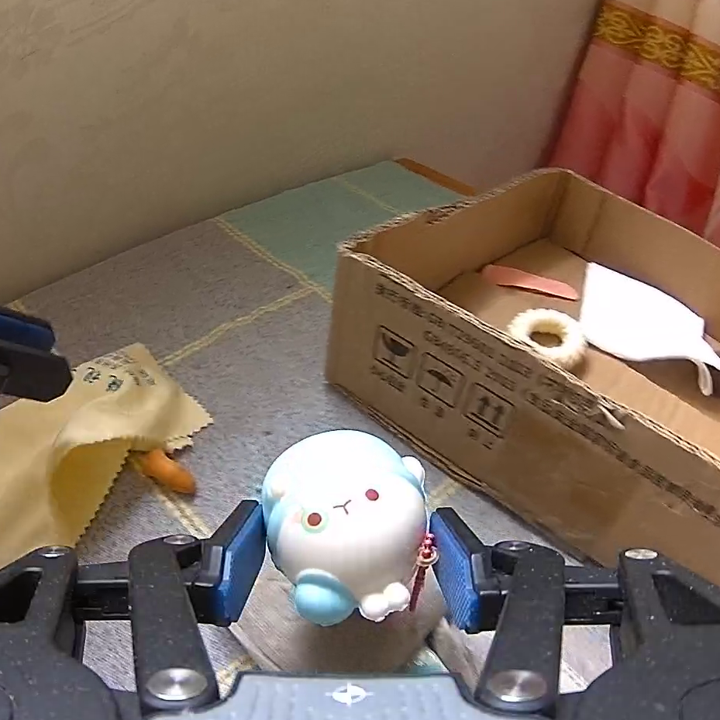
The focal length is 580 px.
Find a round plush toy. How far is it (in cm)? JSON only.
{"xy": [344, 504], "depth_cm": 12.3}
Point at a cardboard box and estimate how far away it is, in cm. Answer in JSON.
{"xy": [611, 455], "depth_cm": 19.3}
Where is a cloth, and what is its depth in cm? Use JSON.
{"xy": [684, 98], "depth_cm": 60.9}
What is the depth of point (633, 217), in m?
0.37
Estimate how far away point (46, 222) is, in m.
0.32
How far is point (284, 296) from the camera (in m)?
0.34
